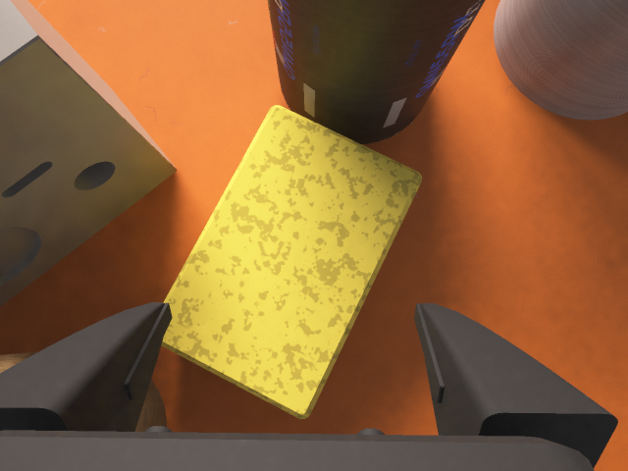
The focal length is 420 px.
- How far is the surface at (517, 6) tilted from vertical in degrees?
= 0
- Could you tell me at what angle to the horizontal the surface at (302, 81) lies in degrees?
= 90
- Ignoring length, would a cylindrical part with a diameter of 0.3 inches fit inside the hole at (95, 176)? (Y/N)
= Y
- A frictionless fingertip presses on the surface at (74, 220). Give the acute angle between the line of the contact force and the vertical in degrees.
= 90
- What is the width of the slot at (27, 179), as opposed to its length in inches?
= 0.2
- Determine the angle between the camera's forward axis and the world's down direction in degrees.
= 9
